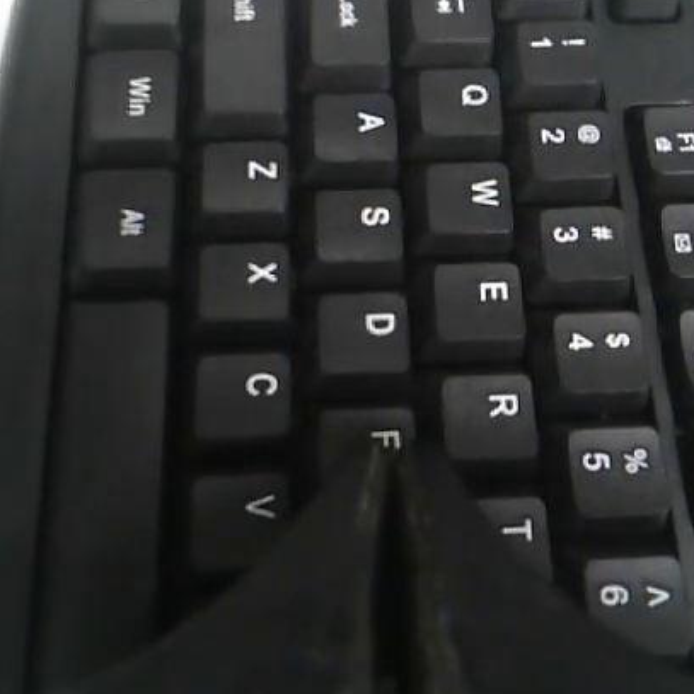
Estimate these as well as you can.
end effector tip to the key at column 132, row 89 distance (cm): 9
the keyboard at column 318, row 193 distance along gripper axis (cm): 4
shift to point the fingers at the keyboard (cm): left by 1, up by 4
